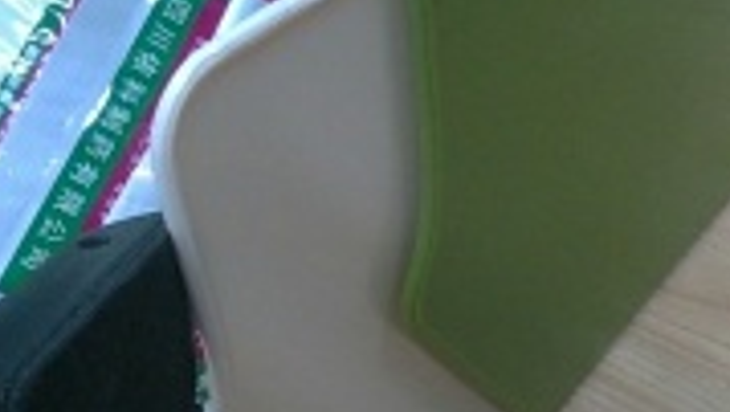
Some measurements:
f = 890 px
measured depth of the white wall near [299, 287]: 10.3 cm.
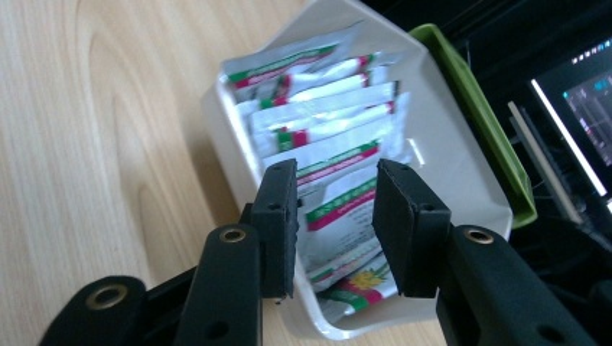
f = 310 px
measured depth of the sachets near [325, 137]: 14.5 cm.
